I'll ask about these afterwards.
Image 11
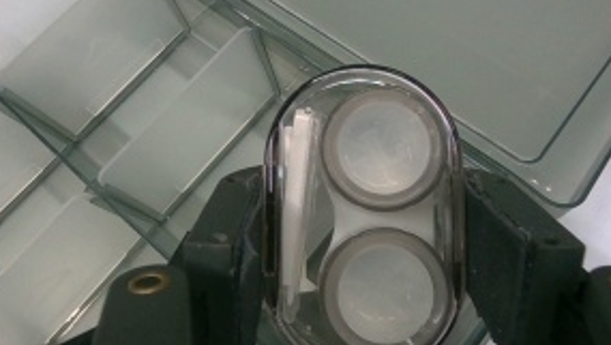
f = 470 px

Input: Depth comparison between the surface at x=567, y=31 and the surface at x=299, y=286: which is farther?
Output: The surface at x=567, y=31.
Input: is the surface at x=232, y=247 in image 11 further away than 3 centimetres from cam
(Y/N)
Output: Y.
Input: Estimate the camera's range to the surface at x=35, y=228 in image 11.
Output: Around 16.8 centimetres.
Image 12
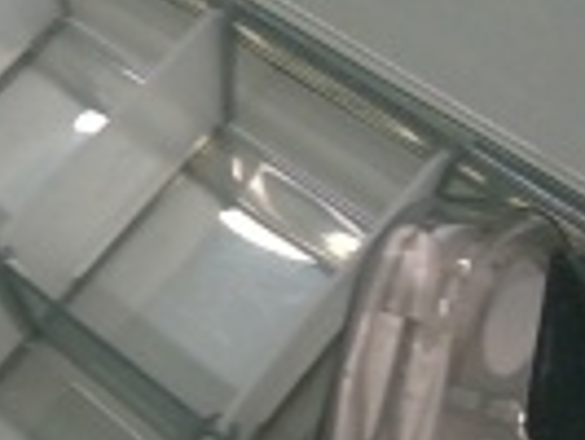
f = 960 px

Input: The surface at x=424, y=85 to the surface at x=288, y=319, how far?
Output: Around 6.0 centimetres.
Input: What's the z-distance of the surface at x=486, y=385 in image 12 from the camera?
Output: Around 15.8 centimetres.
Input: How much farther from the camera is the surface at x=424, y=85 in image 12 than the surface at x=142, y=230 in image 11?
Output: 6.2 centimetres.
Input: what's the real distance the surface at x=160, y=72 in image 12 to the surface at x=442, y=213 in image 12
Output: Around 5.4 centimetres.
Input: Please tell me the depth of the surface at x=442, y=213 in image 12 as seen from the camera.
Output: Around 16.4 centimetres.
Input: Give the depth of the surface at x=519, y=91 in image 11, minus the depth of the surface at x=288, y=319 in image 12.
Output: -3.9 centimetres.
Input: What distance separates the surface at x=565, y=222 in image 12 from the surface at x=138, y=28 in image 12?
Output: Around 10.8 centimetres.
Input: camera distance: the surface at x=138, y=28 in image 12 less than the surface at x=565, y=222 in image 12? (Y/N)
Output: N.
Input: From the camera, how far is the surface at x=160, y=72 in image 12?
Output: Around 17.1 centimetres.
